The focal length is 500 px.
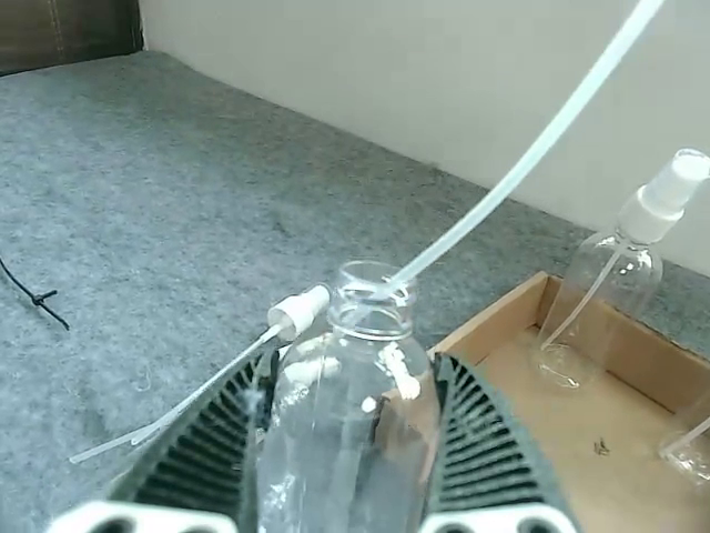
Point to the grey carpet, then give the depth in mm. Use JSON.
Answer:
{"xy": [134, 200], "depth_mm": 394}

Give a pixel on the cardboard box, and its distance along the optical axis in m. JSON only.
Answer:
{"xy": [520, 305], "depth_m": 0.301}

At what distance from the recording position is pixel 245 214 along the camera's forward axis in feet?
1.304

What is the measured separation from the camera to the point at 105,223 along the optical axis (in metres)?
0.367

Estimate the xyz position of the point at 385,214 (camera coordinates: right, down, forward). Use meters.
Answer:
(0.015, -0.044, 0.422)

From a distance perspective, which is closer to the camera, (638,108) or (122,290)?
(122,290)

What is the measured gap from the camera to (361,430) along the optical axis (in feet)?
0.342

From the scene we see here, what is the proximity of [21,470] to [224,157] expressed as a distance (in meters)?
0.318

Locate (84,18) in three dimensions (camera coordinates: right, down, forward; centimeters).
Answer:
(-35.1, -30.9, 62.0)

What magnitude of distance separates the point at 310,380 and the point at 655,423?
25.0 cm

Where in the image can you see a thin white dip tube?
(520, 168)

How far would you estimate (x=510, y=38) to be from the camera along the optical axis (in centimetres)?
41.6

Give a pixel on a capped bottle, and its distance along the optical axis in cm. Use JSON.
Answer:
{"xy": [606, 278], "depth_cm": 25.1}

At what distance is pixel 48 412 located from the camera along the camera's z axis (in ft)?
0.792

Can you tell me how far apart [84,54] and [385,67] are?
0.416 m

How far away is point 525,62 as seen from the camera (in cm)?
41.8

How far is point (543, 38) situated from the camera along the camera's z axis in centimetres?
40.3

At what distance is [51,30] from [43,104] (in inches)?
6.22

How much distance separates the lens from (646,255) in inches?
9.42

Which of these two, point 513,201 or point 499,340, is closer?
point 499,340

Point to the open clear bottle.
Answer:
(352,433)

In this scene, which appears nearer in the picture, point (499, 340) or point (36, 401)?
point (36, 401)
